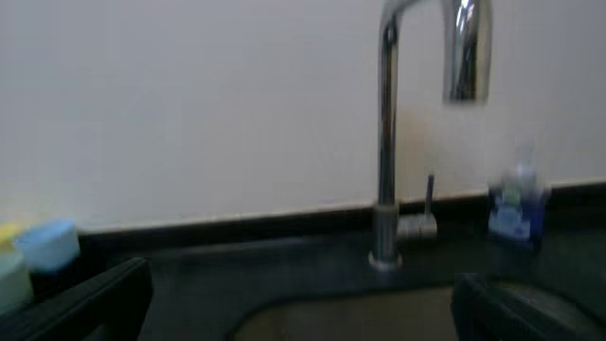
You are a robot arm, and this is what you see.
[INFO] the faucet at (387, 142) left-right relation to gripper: right
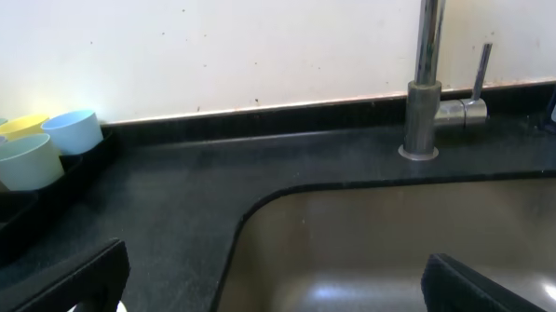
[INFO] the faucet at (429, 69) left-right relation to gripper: right
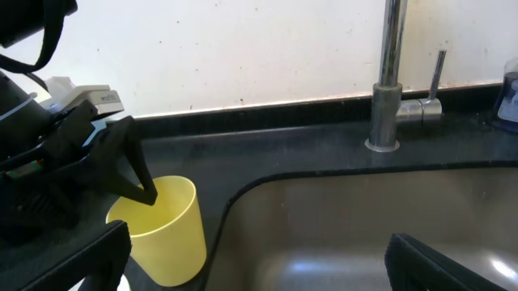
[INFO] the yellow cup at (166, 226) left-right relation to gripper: left
